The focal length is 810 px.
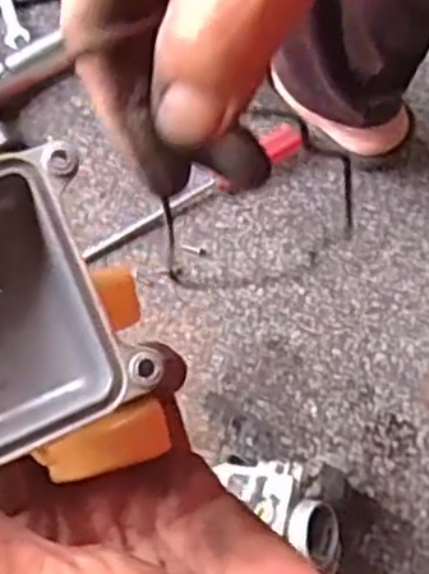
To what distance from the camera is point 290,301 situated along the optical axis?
68.3 centimetres

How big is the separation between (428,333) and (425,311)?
0.018 metres

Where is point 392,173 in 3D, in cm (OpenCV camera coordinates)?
(15.3, -9.9, 70.1)

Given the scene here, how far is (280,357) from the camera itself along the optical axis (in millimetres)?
678

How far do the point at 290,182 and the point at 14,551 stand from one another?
0.556m

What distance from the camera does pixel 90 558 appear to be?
177mm

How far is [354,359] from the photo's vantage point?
0.683 meters

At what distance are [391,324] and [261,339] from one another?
10.9 centimetres

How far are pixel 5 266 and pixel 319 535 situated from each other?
1.446ft

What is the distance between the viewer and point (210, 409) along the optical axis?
0.666m

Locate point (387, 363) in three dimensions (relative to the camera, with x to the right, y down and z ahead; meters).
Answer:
(0.141, 0.060, 0.685)

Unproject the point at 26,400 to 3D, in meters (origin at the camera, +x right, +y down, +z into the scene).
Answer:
(-0.046, 0.027, 0.201)

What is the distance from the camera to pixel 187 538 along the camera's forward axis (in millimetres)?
226

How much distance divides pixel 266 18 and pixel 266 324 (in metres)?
0.534

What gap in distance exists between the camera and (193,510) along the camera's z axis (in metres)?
0.235

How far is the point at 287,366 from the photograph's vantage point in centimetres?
67.8

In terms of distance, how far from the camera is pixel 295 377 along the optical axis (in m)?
0.678
